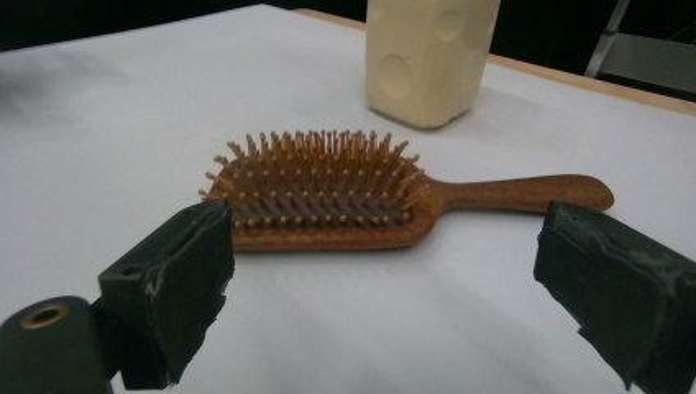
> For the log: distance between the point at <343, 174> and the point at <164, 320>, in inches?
It comes to 5.6 in.
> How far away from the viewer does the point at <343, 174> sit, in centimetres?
Maybe 19.8 cm.
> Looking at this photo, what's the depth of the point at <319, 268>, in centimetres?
18.7 cm or so.
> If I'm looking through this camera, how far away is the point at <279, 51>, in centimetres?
Looks like 45.4 cm.
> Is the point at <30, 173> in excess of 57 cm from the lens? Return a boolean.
False
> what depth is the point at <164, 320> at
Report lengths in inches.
The depth is 2.5 in.
